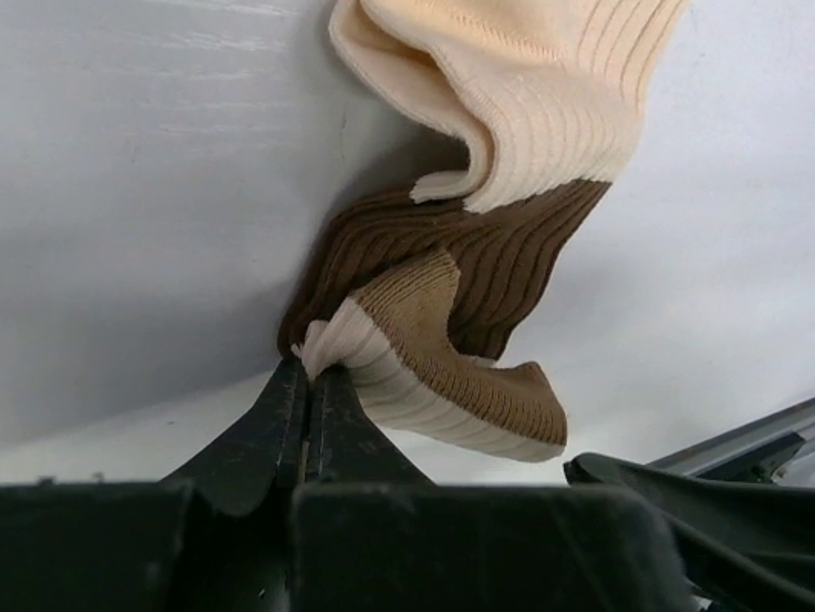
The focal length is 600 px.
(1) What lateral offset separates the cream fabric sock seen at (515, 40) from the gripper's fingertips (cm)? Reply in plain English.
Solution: The arm's lateral step to align the jaws with the cream fabric sock seen at (515, 40) is 4.0 cm to the right.
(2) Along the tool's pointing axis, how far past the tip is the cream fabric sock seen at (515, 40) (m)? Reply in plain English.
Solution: Counting only the direction the gripper points, the cream fabric sock seen at (515, 40) is ahead of the jaw tips by 0.031 m.
